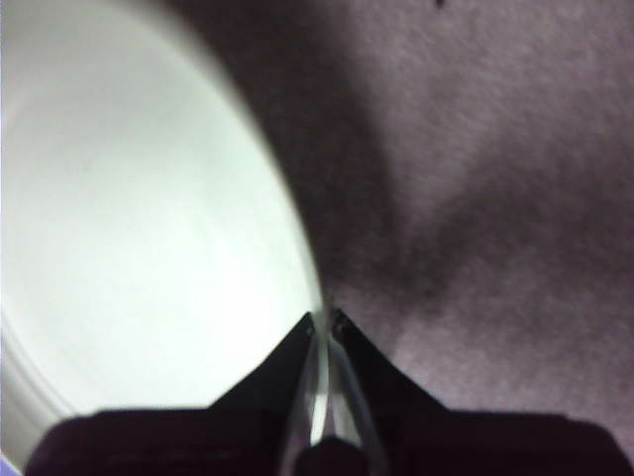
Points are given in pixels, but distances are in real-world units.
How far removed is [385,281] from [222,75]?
0.285ft

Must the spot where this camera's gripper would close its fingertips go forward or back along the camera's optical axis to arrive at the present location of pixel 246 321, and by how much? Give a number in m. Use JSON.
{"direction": "forward", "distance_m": 0.022}

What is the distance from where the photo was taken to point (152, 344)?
0.171 metres

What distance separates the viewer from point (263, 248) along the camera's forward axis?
14.9 centimetres

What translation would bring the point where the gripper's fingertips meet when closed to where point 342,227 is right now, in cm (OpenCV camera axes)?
(0.6, -2.9, 0.8)

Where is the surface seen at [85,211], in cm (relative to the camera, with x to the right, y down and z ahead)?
(-8.9, -0.9, 16.8)

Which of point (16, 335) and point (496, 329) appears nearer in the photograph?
point (496, 329)

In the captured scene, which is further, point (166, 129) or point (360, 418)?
point (166, 129)

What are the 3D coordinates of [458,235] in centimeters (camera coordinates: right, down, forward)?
(3.8, 0.0, 12.9)

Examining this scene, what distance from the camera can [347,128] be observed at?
0.135 m

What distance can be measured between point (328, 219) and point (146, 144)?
69mm

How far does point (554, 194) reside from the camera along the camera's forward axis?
117mm

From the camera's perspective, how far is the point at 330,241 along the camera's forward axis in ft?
0.475

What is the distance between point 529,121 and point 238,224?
0.303ft

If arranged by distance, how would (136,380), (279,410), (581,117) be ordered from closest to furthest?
(279,410) → (581,117) → (136,380)

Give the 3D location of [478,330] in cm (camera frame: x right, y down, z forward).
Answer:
(4.5, 2.7, 13.1)

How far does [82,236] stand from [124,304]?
0.030 meters

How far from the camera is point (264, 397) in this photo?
0.083m

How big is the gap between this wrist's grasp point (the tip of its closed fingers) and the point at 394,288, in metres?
0.024

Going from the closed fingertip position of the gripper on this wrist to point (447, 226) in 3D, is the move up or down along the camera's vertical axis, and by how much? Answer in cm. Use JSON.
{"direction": "up", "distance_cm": 2.9}

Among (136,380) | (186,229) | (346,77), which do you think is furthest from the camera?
(136,380)

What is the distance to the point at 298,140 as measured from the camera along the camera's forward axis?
0.143 metres

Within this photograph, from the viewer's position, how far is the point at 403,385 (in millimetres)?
89

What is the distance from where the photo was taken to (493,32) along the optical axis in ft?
0.383

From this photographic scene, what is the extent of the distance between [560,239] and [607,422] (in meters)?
0.051

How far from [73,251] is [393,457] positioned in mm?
155

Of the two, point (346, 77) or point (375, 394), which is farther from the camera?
point (346, 77)
